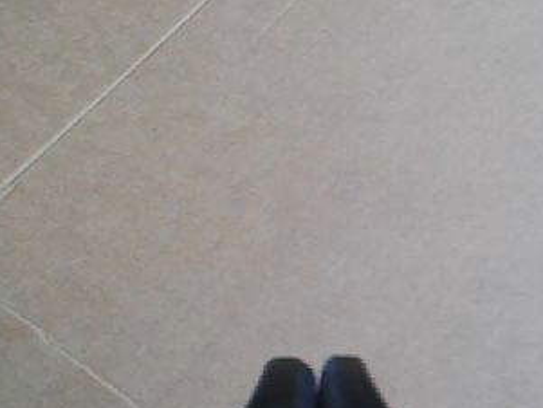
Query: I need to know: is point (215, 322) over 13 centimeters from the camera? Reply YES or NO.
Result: YES
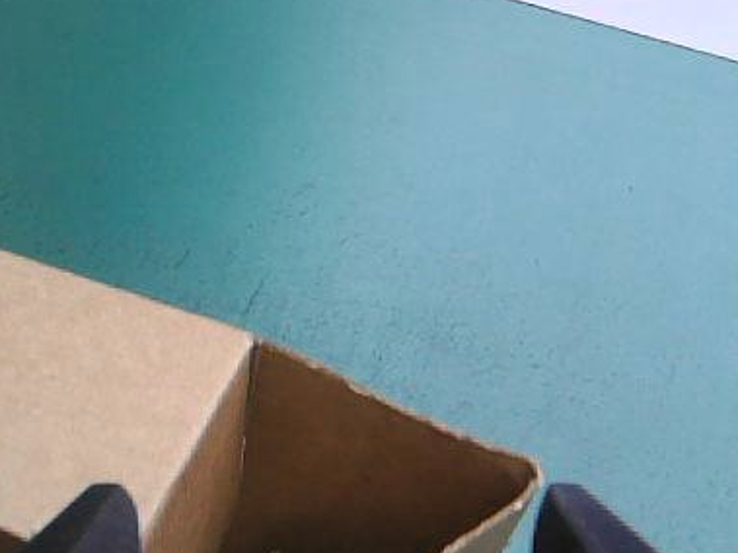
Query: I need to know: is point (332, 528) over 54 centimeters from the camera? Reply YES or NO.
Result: NO
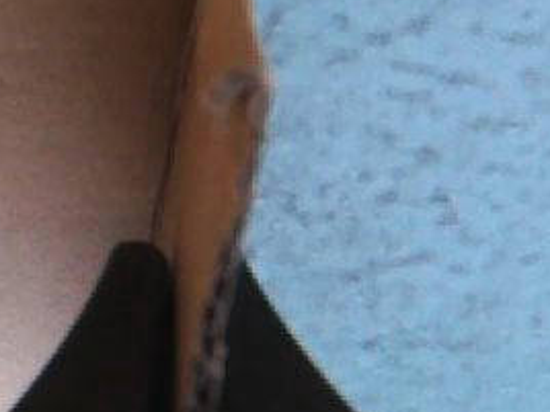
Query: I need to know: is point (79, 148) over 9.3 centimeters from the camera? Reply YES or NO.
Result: YES
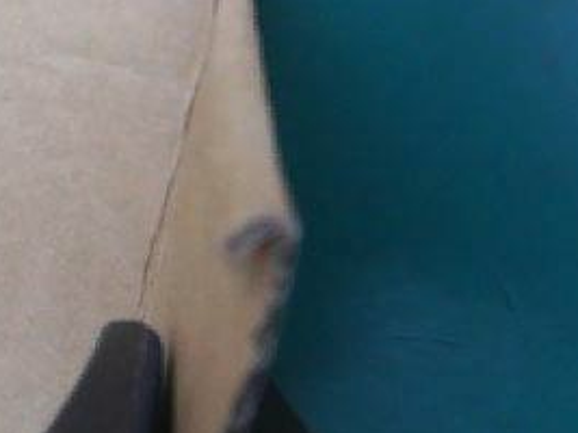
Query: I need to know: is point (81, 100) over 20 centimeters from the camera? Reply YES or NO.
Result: NO
